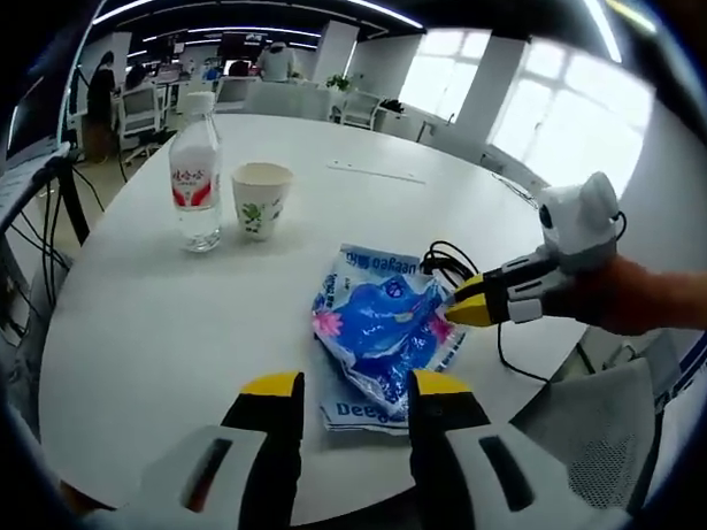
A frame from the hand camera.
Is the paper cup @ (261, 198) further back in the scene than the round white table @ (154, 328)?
yep
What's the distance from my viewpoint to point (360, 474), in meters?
0.131 m from the camera.
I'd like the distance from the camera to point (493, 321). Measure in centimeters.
It's 19.1 cm away.
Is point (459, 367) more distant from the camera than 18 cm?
yep
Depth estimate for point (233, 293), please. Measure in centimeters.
That's 22.2 cm.
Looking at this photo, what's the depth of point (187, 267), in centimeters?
Around 22.4 cm.
